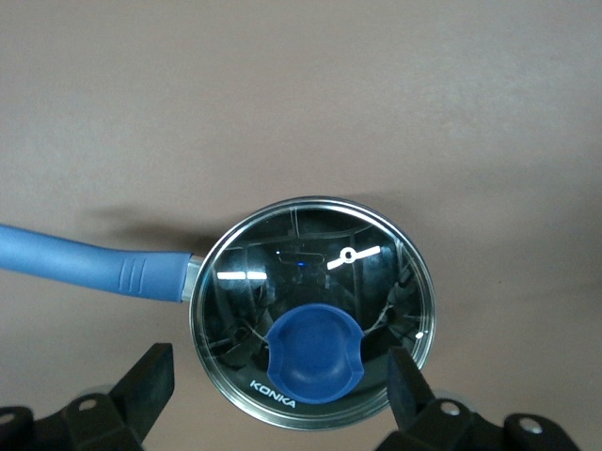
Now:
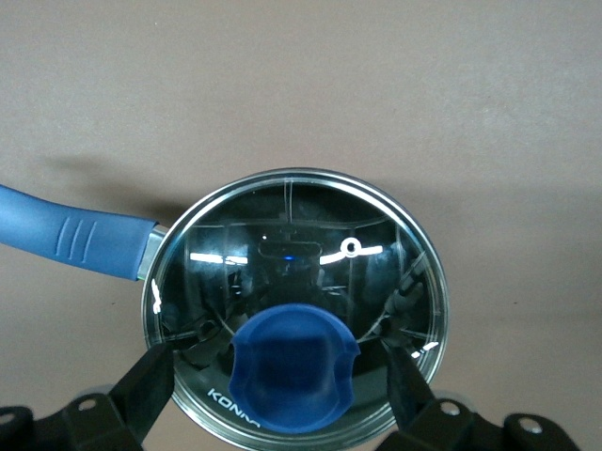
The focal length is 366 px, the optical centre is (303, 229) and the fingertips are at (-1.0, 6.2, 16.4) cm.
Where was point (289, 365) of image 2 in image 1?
[311, 351]
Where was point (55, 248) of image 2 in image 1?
[118, 284]
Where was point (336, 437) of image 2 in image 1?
[358, 409]
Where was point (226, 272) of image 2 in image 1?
[252, 287]
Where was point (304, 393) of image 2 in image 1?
[325, 373]
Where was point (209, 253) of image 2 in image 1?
[233, 271]
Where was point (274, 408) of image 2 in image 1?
[303, 386]
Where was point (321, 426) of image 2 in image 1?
[342, 395]
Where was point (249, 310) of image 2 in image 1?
[274, 314]
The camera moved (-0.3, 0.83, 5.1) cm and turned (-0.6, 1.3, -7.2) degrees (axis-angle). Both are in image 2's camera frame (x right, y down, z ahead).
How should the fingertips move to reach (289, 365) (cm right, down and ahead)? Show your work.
In image 1: (311, 351)
Lens distortion: small
Corrected for the turn = (311, 351) rotated by (0.6, -1.3, 7.2) degrees = (288, 346)
Parallax in y = 346 - 365 = -19 px
Pixels from centre = 346 - 229 = 117 px
Depth = (focal length * move down - pixels from centre * move ahead) / parallax = (366 * 0.83 - 117 * 5.1) / (-19) = (303.78 - 596.7) / (-19) = -292.92 / (-19) = 15.4 cm
Right of the camera = (x - centre x) * depth / focal length = (289 - 303) * 15.4 / 366 = -0.6 cm
Down from the camera = (y - centre y) * depth / focal length = (365 - 229) * 15.4 / 366 = 5.7 cm
From the fingertips = (right, down, depth) - fingertips = (-0.6, 5.7, 15.4) - (-1.0, 6.2, 16.4) = (0.4, -0.5, -1.0) cm
Between the fingers? yes
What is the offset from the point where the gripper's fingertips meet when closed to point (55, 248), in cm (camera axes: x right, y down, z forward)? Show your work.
In image 1: (118, 284)
Lens distortion: small
Corrected for the turn = (118, 284) rotated by (0.6, -1.3, 7.2) degrees = (102, 256)
Parallax in x = 102 - 55 = 47 px
Pixels from centre = 102 - 303 = -201 px
Depth = (focal length * move right - pixels from centre * move ahead) / parallax = (366 * (-0.3) - (-201) * 5.1) / 47 = (-109.8 - (-1025.1)) / 47 = 915.3 / 47 = 19.5 cm
Right of the camera ≈ -13.4 cm
Down from the camera ≈ 1.0 cm
From the fingertips = (right, down, depth) - fingertips = (-13.4, 1.0, 19.5) - (-1.0, 6.2, 16.4) = (-12.4, -5.2, 3.1) cm
Between the fingers? no
